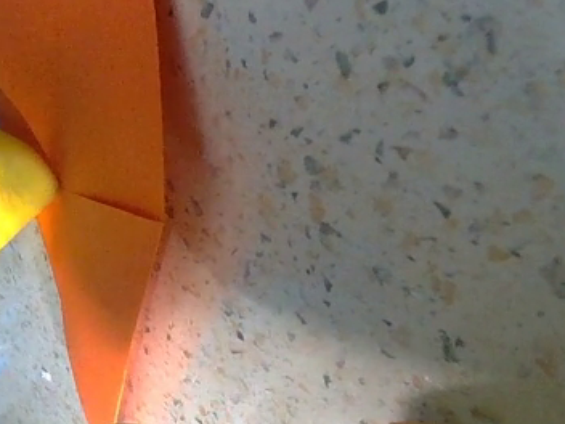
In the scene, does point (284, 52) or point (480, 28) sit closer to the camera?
point (480, 28)

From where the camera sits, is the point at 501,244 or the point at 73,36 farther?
the point at 73,36

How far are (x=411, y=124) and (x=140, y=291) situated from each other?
0.09m

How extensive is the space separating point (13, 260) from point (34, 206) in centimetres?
6.9

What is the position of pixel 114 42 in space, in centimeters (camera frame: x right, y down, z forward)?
(-3.0, -3.0, 11.0)

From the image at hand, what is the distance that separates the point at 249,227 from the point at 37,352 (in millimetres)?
168

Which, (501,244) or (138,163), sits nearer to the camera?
(501,244)

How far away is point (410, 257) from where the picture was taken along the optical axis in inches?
3.17

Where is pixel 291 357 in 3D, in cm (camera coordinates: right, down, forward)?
(0.1, 2.5, 10.9)

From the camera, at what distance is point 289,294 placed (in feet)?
0.34

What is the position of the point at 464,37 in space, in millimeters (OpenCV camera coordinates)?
(18, -18, 64)

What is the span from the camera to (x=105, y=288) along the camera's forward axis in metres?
0.15

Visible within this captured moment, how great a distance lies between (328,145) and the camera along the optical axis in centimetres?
8.4

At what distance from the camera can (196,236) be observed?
0.384 feet

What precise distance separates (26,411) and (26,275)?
117 millimetres

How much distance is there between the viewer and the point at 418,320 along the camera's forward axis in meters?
0.08

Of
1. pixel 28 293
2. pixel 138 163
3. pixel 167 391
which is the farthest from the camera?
pixel 28 293

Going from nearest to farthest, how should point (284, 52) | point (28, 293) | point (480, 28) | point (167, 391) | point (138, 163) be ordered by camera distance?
point (480, 28) → point (284, 52) → point (138, 163) → point (167, 391) → point (28, 293)

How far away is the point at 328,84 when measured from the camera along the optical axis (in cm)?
8.0

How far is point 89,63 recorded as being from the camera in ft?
0.39

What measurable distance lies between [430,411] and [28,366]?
21.4cm

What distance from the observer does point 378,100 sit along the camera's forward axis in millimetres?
75
